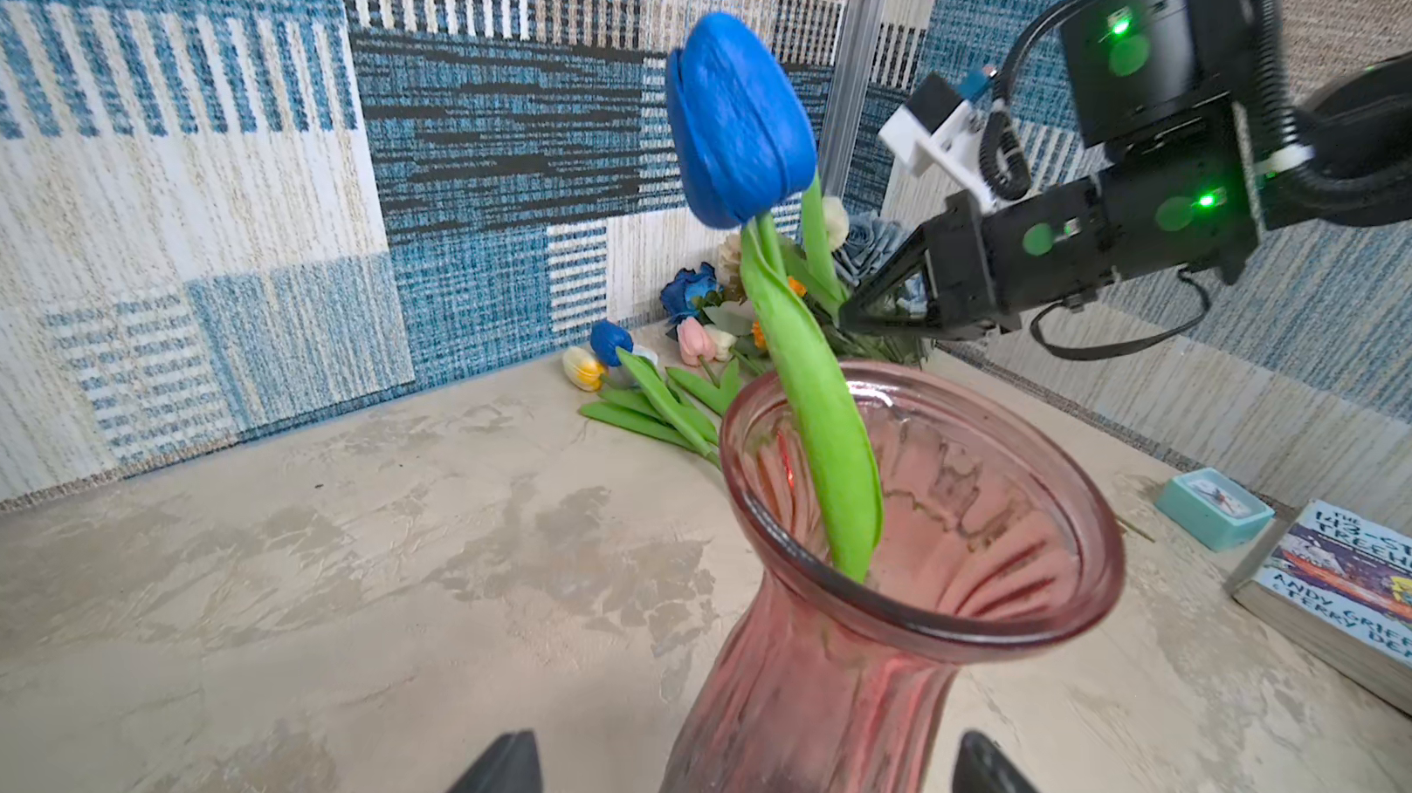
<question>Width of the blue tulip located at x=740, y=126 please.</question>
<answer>~29 millimetres.</answer>
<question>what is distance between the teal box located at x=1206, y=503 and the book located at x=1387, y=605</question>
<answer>~121 millimetres.</answer>
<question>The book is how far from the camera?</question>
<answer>~433 millimetres.</answer>
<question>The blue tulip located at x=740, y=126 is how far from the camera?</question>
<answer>~125 millimetres.</answer>
